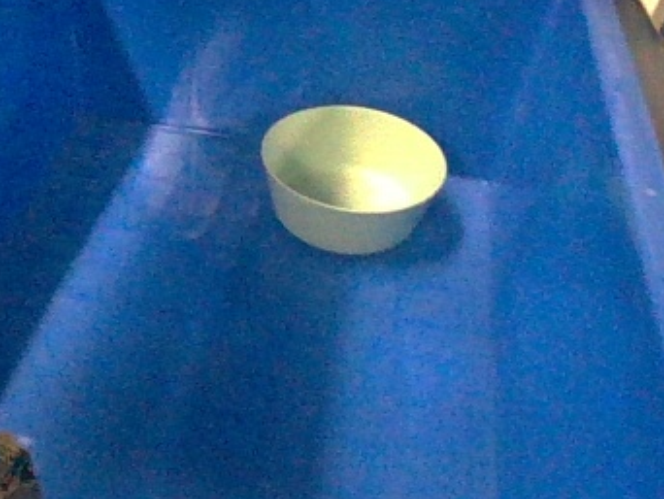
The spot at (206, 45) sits 54.5 centimetres from the camera.
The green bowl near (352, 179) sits 55.3 centimetres from the camera.
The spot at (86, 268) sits 47.1 centimetres from the camera.
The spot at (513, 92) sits 53.5 centimetres from the camera.
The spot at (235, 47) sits 54.3 centimetres from the camera.
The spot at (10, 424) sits 38.0 centimetres from the camera.
